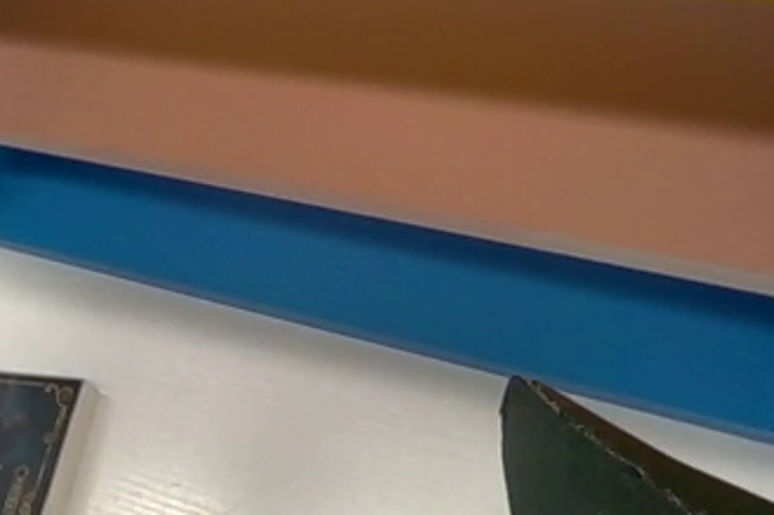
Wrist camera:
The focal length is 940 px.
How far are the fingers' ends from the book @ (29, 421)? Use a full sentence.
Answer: Measured from the fingertips, the book @ (29, 421) is 36.9 cm away.
